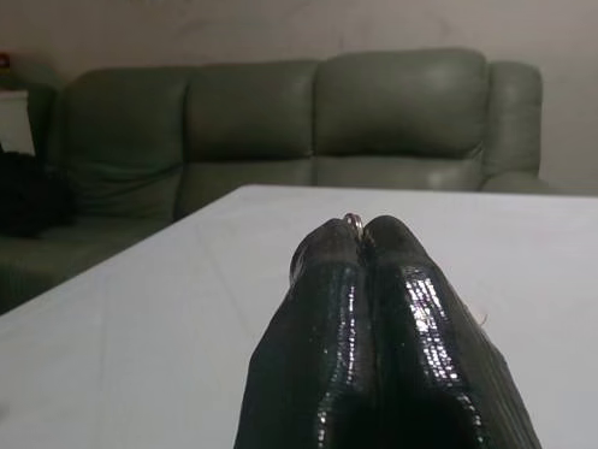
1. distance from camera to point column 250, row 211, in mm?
752 millimeters
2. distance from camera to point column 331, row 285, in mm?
69 millimeters
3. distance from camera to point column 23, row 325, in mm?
426 millimeters
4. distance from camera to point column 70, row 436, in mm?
293 millimeters
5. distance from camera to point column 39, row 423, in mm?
306 millimeters
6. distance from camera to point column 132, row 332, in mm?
402 millimeters
